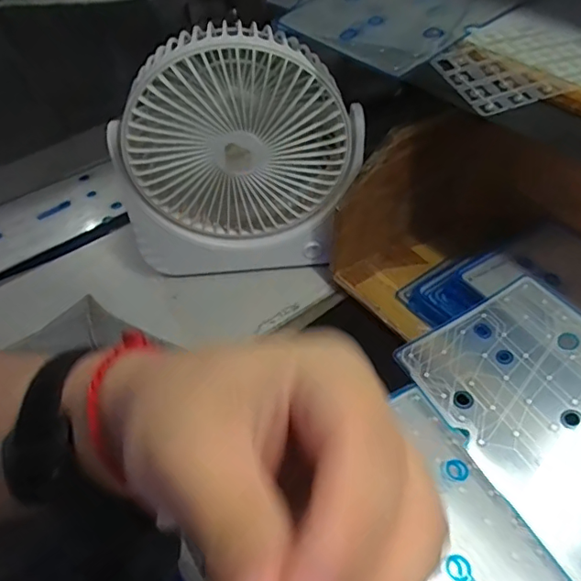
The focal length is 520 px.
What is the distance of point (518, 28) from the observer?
12.26 inches

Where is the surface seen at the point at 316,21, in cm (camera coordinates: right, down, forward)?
(1.7, -17.7, 34.1)

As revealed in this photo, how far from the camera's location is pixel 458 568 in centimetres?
25.1

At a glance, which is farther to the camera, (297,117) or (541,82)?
(297,117)

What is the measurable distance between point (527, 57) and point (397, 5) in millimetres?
104

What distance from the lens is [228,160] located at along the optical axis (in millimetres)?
390

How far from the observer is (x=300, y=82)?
34.9 cm

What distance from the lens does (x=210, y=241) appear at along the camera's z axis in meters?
0.45

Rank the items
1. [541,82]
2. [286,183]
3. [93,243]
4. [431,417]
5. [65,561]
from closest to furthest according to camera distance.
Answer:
[65,561], [541,82], [431,417], [286,183], [93,243]

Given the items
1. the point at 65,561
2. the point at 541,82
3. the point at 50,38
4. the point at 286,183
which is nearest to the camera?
the point at 65,561

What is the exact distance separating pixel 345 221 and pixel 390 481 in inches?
12.11

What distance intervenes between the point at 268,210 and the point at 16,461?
276 millimetres

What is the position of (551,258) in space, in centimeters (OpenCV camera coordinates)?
(19.6, -2.4, 38.9)

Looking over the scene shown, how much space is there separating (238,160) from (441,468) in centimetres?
25.5

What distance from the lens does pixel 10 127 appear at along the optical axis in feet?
2.08

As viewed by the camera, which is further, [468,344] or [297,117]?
[297,117]

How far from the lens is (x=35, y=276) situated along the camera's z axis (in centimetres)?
49.1

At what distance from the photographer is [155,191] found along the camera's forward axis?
16.13 inches

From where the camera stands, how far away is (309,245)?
457 millimetres

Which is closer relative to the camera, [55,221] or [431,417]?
[431,417]

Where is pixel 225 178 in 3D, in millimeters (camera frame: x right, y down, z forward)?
(-51, -89, 407)

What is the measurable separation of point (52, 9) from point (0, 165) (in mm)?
196

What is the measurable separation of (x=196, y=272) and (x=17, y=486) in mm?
270
